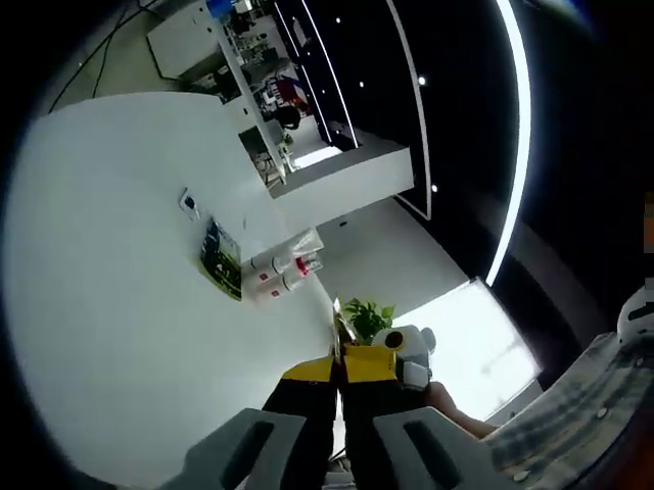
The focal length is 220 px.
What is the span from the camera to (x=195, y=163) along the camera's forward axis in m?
0.371

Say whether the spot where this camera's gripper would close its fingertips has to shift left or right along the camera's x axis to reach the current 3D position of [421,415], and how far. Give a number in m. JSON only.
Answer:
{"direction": "right", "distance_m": 0.031}

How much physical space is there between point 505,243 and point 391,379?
7.484 ft

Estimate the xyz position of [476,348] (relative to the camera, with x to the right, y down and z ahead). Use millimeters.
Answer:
(1685, 1080, 2032)

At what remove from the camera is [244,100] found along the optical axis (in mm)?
1573

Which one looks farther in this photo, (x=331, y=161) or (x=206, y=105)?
(x=331, y=161)

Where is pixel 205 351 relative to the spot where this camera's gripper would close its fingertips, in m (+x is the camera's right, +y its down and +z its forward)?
(-0.165, 0.069, 0.099)

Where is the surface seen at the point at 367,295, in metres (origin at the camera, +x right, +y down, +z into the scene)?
(0.425, 0.504, 2.917)

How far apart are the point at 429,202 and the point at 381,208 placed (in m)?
1.044

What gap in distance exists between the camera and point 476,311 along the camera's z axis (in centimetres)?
231.0

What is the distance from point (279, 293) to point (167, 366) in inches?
11.81

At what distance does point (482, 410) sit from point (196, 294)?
9.138ft

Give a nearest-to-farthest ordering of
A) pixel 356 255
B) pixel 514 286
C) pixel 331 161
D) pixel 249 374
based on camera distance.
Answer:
pixel 249 374
pixel 514 286
pixel 331 161
pixel 356 255

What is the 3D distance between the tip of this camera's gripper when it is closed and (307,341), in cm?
59.3

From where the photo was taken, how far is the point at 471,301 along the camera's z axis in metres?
2.417

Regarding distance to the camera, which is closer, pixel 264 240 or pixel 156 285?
pixel 156 285

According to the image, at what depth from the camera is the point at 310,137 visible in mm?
5061

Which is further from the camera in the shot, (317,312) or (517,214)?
(517,214)

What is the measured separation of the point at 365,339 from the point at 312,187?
216.2 cm

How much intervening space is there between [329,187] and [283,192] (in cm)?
61.9

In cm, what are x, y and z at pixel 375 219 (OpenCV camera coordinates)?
(69.9, -69.2, 377.5)

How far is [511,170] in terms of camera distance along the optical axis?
1.487 m

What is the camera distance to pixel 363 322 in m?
1.174

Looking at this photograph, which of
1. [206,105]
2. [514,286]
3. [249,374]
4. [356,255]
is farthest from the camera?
[356,255]

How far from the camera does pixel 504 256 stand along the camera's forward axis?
69.40 inches

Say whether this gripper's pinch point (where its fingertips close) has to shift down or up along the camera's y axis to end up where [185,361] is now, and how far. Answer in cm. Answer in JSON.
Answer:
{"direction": "down", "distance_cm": 6.6}

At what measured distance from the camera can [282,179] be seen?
2.309 m
